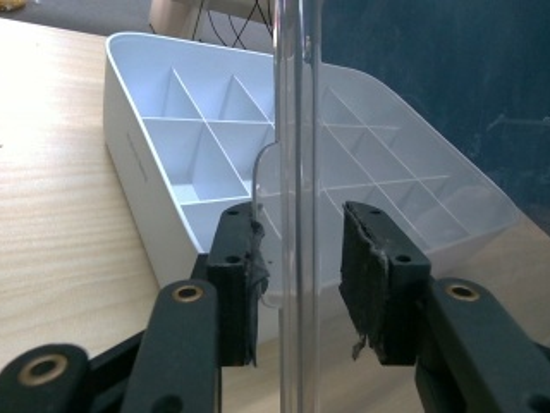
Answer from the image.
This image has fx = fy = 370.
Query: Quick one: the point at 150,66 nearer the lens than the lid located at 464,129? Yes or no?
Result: no
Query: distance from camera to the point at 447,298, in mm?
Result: 66
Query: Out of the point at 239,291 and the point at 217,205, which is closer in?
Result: point at 239,291
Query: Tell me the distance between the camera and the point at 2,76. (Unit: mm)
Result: 310
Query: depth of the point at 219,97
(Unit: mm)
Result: 350
